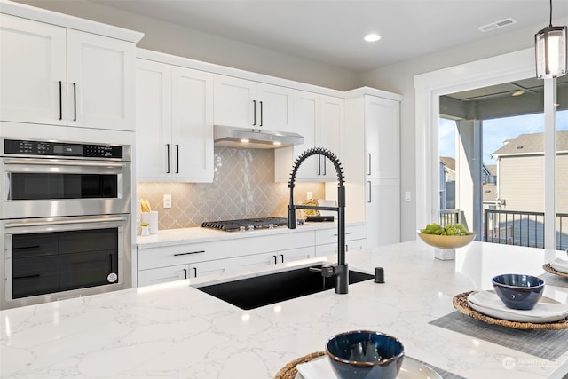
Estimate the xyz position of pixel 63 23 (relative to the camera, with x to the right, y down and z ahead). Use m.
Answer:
(-1.36, -1.02, 2.41)

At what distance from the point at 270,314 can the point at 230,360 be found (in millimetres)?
299

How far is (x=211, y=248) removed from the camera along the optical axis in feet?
9.87

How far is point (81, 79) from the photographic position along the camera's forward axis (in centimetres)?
248

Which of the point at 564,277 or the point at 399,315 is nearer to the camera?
the point at 399,315

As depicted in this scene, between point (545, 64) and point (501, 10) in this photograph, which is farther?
point (501, 10)

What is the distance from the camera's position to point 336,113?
4.34m

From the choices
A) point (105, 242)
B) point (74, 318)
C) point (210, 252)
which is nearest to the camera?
point (74, 318)

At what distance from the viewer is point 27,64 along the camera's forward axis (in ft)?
7.56

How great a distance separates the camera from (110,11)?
3131mm

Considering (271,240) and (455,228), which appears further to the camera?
(271,240)

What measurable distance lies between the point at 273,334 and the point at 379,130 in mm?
3691

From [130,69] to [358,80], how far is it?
3.14 meters

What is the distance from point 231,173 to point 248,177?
20 cm

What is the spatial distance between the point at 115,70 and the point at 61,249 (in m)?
1.21

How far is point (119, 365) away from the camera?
31.6 inches

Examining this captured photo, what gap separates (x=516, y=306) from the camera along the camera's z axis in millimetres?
1029

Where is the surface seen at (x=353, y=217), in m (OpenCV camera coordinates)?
(0.77, 0.31, 4.29)

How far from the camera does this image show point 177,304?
3.98ft

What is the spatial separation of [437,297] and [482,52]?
11.1ft

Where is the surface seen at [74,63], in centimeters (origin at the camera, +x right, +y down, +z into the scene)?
(-132, -79, 246)

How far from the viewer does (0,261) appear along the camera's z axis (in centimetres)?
219

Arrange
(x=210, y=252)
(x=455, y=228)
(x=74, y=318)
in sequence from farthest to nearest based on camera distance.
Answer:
(x=210, y=252) → (x=455, y=228) → (x=74, y=318)
